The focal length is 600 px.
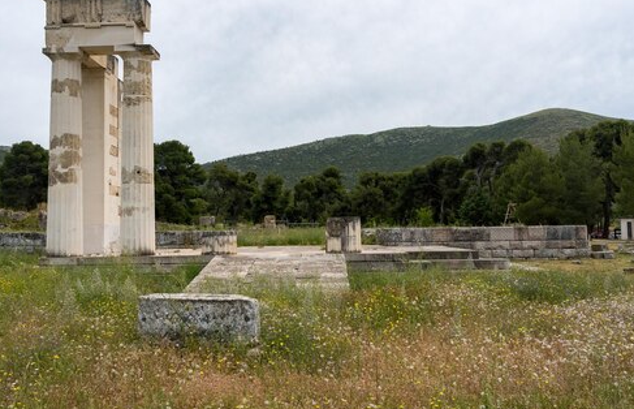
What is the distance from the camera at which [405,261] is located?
1302cm

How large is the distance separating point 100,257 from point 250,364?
8772mm

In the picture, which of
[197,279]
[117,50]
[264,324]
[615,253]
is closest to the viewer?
[264,324]

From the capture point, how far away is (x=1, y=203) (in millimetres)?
48342

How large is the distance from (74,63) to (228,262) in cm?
632

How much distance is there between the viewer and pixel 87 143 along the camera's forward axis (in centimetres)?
1556

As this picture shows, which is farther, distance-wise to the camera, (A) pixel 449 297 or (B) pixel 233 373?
(A) pixel 449 297

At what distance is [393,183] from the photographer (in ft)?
193

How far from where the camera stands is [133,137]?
14.4 metres

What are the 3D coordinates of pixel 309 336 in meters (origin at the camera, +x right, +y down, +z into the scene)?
(-0.09, 1.51, 6.97)

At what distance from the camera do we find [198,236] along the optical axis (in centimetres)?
1903

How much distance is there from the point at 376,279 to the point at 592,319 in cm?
401

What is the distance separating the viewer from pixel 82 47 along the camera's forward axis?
14218 millimetres

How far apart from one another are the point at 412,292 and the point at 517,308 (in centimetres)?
161

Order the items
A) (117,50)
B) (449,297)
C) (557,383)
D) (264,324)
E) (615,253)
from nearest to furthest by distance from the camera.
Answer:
1. (557,383)
2. (264,324)
3. (449,297)
4. (117,50)
5. (615,253)

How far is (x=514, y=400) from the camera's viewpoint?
5.13m

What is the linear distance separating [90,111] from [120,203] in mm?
2592

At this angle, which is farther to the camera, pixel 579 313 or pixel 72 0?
pixel 72 0

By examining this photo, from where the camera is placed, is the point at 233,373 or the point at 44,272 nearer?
the point at 233,373

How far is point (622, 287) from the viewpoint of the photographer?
36.7ft

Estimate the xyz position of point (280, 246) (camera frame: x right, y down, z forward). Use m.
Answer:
(-1.11, 1.28, 18.39)

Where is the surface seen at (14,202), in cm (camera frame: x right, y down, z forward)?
(-2380, -15, 4704)

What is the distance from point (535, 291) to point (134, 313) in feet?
21.9
